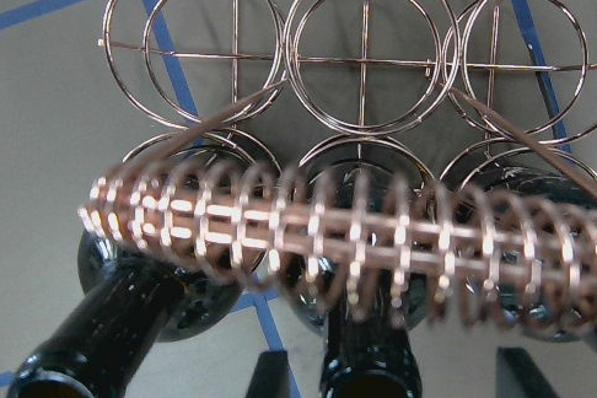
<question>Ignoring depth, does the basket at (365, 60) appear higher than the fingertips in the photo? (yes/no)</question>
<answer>yes</answer>
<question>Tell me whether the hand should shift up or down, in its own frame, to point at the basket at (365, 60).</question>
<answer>up</answer>
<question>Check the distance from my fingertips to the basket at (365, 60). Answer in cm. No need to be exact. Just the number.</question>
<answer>26</answer>
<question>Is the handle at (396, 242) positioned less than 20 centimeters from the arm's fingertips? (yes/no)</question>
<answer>yes</answer>
